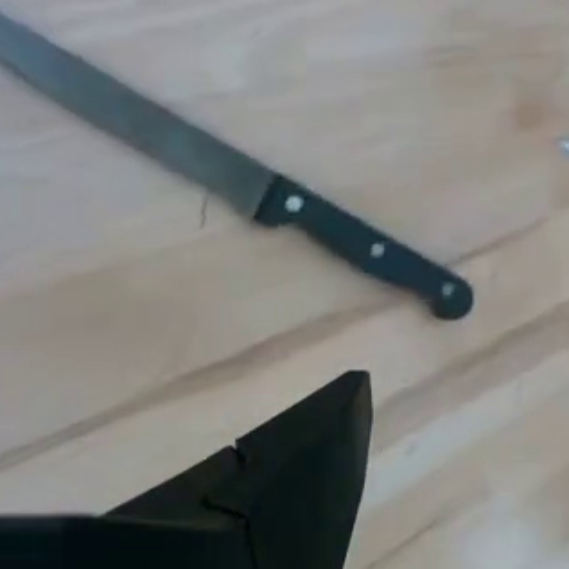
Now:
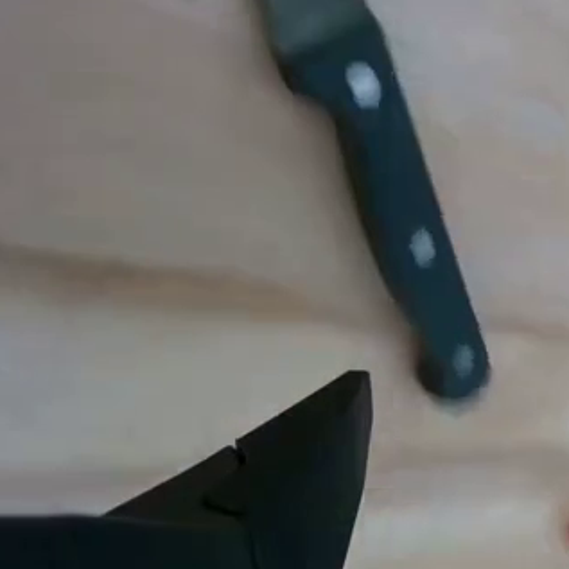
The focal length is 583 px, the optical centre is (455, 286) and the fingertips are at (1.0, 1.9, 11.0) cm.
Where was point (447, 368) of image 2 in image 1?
[443, 300]
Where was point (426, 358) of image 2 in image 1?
[434, 300]
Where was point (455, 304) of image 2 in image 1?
[421, 266]
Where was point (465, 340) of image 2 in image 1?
[443, 280]
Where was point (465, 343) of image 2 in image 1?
[444, 281]
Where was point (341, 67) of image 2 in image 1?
[283, 203]
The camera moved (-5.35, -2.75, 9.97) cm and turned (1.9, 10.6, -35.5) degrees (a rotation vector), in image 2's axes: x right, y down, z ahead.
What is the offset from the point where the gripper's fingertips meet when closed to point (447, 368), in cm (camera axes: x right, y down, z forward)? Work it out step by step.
Same point in image 1: (443, 300)
Lens distortion: small
Corrected for the turn = (443, 300) rotated by (-1.9, -10.6, 35.5) degrees = (328, 276)
Parallax in x = 328 - 447 = -119 px
Pixels from centre = 328 - 455 = -127 px
Depth = (focal length * move right - pixels from centre * move ahead) / parallax = (583 * (-5.35) - (-127) * 9.97) / (-119) = (-3119.05 - (-1266.19)) / (-119) = -1852.86 / (-119) = 15.6 cm
Right of the camera = (x - centre x) * depth / focal length = (447 - 455) * 15.6 / 583 = -0.2 cm
Down from the camera = (y - centre y) * depth / focal length = (368 - 286) * 15.6 / 583 = 2.2 cm
From the fingertips = (right, down, depth) - fingertips = (-0.2, 2.2, 15.6) - (1.0, 1.9, 11.0) = (-1.2, 0.3, 4.6) cm
Between the fingers? no
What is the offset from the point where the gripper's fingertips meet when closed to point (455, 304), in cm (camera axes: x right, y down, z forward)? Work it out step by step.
Same point in image 1: (421, 266)
Lens distortion: small
Corrected for the turn = (421, 266) rotated by (-1.9, -10.6, 35.5) degrees = (330, 235)
Parallax in x = 330 - 455 = -125 px
Pixels from centre = 330 - 455 = -125 px
Depth = (focal length * move right - pixels from centre * move ahead) / parallax = (583 * (-5.35) - (-125) * 9.97) / (-125) = (-3119.05 - (-1246.25)) / (-125) = -1872.8 / (-125) = 15.0 cm
Right of the camera = (x - centre x) * depth / focal length = (455 - 455) * 15.0 / 583 = 0.0 cm
Down from the camera = (y - centre y) * depth / focal length = (304 - 286) * 15.0 / 583 = 0.5 cm
From the fingertips = (right, down, depth) - fingertips = (0.0, 0.5, 15.0) - (1.0, 1.9, 11.0) = (-1.0, -1.4, 4.0) cm
Between the fingers? no
